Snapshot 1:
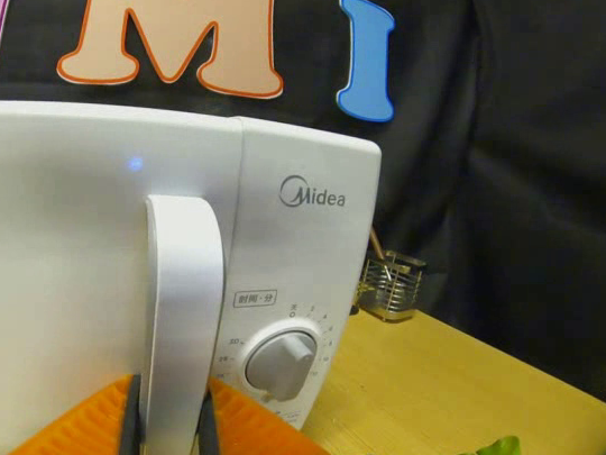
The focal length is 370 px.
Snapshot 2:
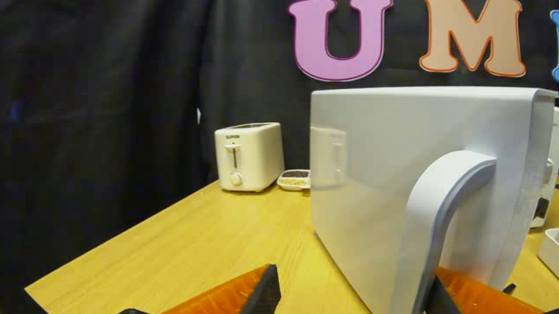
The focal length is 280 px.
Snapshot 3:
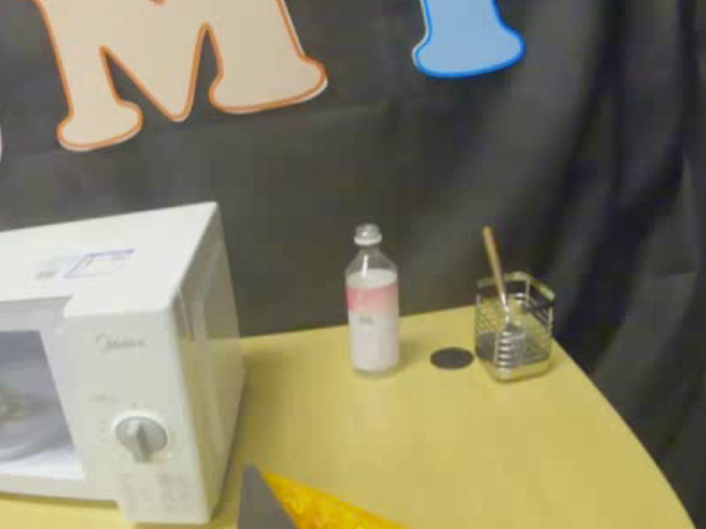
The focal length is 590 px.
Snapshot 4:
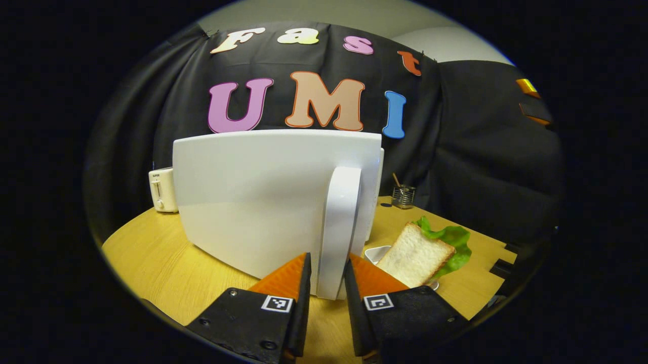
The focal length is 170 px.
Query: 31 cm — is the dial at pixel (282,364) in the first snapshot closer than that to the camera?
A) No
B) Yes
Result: B
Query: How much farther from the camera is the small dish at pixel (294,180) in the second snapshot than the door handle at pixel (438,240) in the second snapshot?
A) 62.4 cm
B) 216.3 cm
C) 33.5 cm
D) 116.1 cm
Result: A
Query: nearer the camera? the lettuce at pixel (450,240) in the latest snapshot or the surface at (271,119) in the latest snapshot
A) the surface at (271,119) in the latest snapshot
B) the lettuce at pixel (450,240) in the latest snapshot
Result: B
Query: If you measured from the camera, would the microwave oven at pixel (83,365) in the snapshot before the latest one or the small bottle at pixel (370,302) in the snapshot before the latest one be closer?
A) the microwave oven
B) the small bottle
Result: A
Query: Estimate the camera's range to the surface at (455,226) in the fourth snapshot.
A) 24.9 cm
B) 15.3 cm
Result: B
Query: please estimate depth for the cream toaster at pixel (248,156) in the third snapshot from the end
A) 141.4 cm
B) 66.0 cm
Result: B
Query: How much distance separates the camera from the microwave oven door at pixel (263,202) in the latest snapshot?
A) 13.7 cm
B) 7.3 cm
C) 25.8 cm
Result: A
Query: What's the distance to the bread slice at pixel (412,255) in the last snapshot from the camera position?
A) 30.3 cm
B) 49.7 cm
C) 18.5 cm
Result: C
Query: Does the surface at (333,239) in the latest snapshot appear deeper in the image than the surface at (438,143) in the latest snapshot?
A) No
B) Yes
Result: A
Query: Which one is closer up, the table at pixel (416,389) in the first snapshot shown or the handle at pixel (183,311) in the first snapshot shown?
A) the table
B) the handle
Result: B
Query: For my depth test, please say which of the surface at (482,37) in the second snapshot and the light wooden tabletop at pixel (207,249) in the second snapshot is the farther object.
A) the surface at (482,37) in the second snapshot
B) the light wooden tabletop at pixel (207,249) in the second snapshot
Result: A
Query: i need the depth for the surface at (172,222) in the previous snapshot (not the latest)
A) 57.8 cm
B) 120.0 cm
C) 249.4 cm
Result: A
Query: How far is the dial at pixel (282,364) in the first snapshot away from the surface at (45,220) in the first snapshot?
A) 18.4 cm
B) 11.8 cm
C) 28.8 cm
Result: B
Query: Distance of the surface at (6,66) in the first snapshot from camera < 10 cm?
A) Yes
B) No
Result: B
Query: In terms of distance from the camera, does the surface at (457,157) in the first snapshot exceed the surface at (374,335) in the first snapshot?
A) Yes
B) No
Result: A
